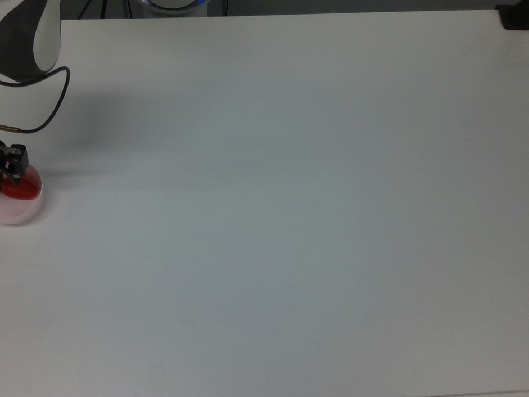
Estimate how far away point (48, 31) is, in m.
0.622
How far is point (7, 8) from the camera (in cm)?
60.4
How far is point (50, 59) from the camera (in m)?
0.639
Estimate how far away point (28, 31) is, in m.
0.602
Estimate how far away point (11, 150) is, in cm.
77.5
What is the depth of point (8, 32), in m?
0.598
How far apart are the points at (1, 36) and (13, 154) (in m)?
0.225
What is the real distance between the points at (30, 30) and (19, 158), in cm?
23.7
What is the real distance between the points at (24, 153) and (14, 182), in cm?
8.3
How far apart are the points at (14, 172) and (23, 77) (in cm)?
23.5
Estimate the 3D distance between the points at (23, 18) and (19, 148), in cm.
23.9
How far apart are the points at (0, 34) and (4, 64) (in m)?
0.036
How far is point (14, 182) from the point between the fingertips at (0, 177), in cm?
3.7
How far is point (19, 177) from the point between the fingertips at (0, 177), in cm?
4.5
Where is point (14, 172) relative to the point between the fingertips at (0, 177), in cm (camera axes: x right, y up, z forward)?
4.1, 0.6, -4.2
